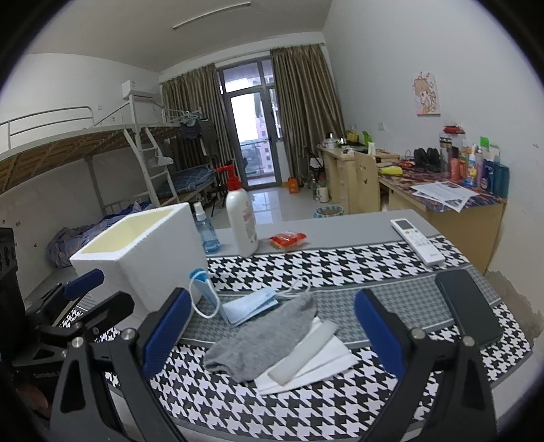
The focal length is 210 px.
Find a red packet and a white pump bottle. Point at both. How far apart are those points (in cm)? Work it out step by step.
Red packet: pixel (288, 240), depth ~ 44.8 cm
White pump bottle: pixel (241, 221), depth ~ 42.5 cm
Gap in the image plane ~ 10.5 cm
Depth gap = 44.8 - 42.5 = 2.3 cm
Straight-line distance = sqrt(gap in the image plane**2 + depth gap**2) = sqrt(10.5**2 + 2.3**2) = 10.7 cm
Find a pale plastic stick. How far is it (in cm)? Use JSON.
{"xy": [306, 354], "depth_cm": 21.9}
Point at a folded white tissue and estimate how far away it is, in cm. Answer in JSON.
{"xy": [326, 364], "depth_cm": 20.2}
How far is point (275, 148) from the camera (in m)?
3.764
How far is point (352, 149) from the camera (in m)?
1.717
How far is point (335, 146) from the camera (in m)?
2.593
